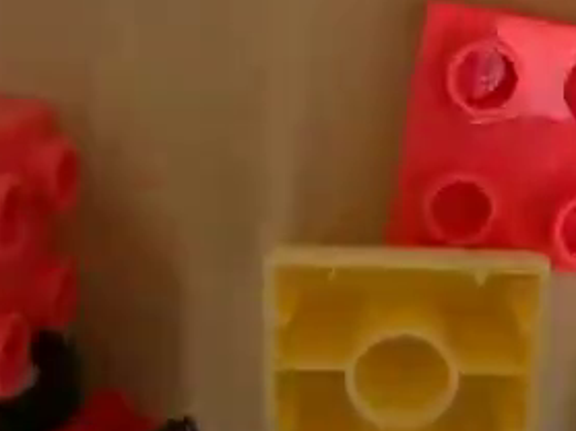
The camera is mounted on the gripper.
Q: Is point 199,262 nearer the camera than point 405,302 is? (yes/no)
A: No.
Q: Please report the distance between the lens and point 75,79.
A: 4.4 inches.
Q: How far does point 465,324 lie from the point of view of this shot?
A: 3.8 inches.
